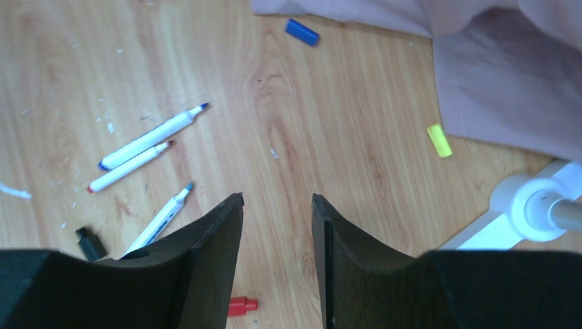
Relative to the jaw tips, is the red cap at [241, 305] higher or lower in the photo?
lower
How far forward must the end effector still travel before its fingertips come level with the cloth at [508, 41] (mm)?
178 mm
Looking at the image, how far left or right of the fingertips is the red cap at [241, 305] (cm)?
left by 3.7 cm
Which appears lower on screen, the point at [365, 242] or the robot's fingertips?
the point at [365, 242]
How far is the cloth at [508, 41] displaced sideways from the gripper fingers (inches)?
right by 8.2 in
